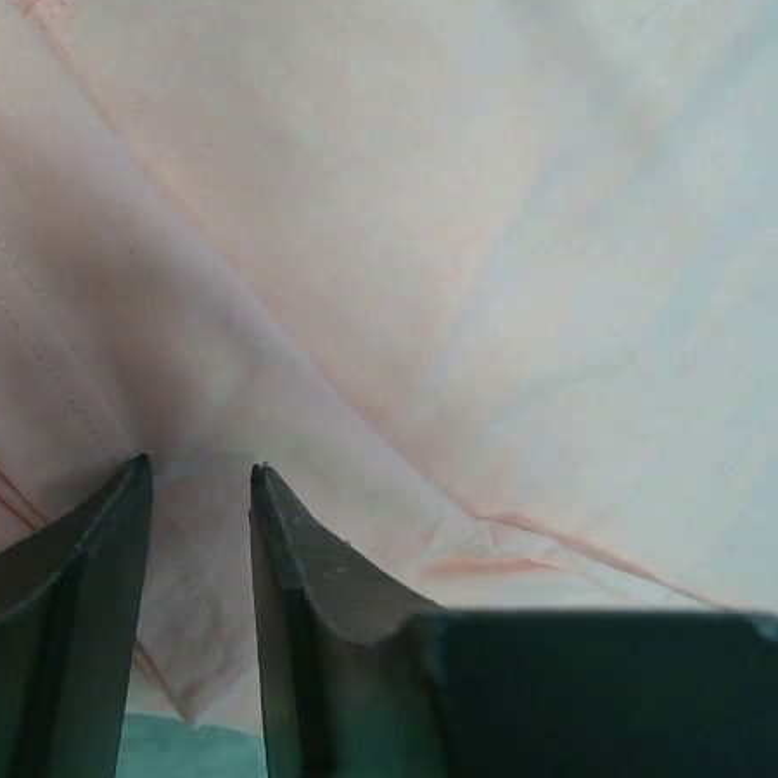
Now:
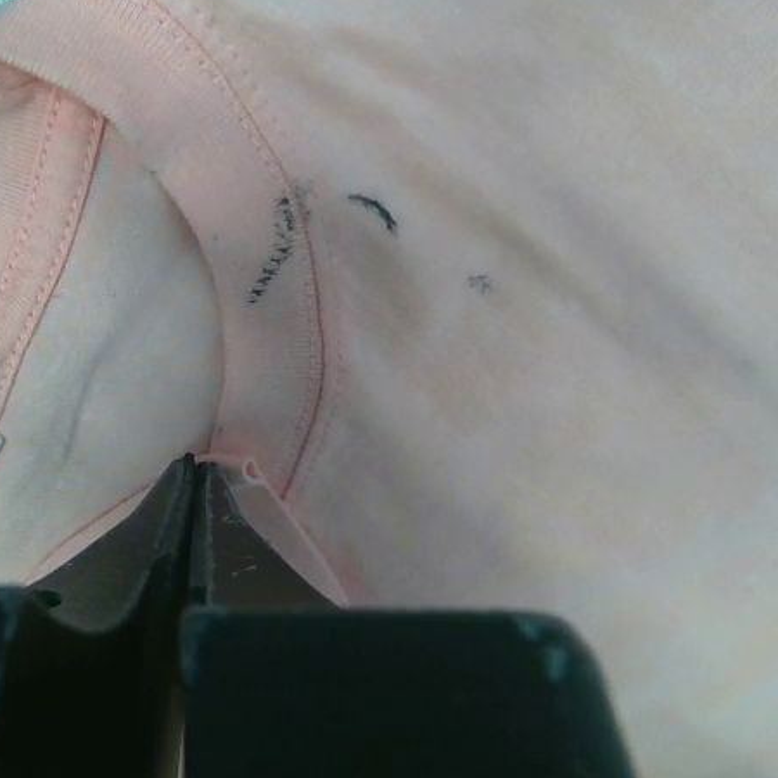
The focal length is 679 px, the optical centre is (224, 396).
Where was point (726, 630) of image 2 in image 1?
[584, 120]
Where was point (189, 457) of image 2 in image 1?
on the gripper
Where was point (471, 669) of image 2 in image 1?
on the gripper
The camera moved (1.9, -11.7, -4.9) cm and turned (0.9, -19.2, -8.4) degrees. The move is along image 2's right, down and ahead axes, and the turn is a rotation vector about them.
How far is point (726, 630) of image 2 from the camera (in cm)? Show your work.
Match in image 1: (584, 120)
Lens distortion: too large to triangulate
Estimated depth ≈ 18.5 cm
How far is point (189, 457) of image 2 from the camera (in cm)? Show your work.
Match in image 1: it moves with the camera, so can't triangulate
Estimated depth ≈ 14.7 cm
